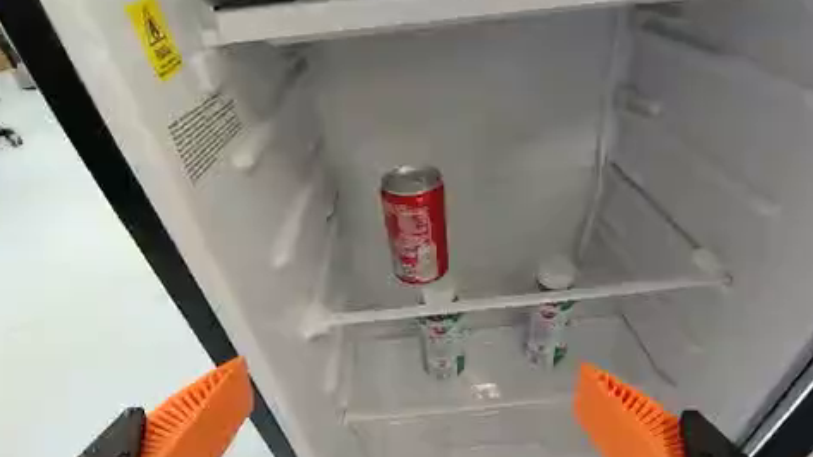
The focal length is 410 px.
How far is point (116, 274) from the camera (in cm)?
112.0
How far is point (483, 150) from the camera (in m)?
0.561
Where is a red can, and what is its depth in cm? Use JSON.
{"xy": [411, 191], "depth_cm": 35.0}
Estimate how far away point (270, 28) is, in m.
0.235
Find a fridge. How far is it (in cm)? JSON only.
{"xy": [664, 62], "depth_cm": 42.9}
